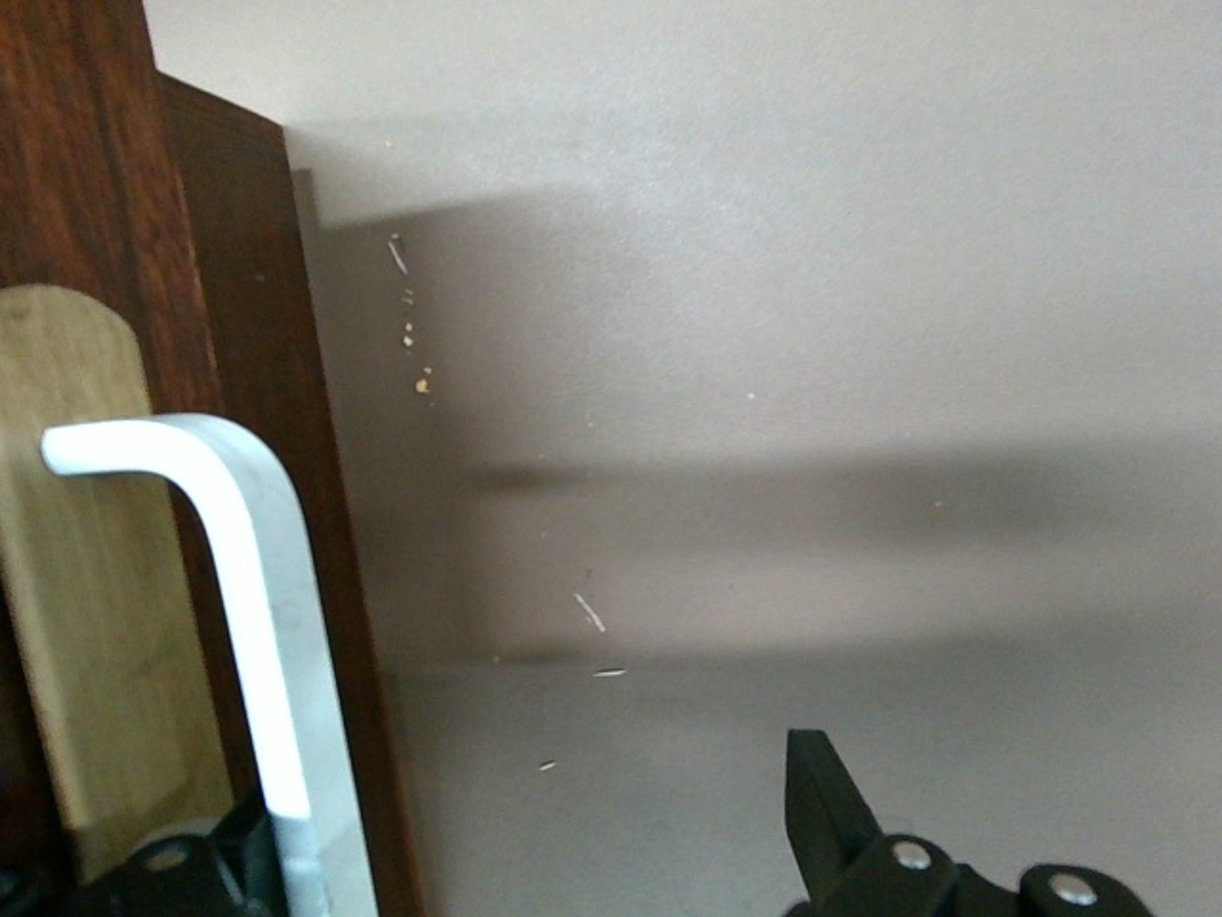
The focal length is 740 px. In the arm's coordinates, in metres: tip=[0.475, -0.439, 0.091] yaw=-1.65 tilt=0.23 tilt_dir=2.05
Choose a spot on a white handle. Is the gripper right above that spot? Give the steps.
White handle: at (235, 482)
Spot straight below the gripper: (644, 581)
Gap right in the image ≈ -0.035 m
Gap up in the image ≈ 0.071 m
Image right, in the arm's axes = (cos(yaw), sin(yaw)) = (cos(-1.65), sin(-1.65)) = (-0.079, -0.997)
Image up, in the arm's axes = (-sin(yaw), cos(yaw)) = (0.997, -0.079)
Move = gap right · image right + gap up · image up = -0.035 · (-0.079, -0.997) + 0.071 · (0.997, -0.079) = (0.074, 0.029) m
New position = tip + move = (0.475, -0.439) + (0.074, 0.029) = (0.549, -0.410) m
Distance to move = √(0.074² + 0.029²) = 0.079 m
Lined up (within 0.02 m)? 0.079 ≥ 0.02, so no
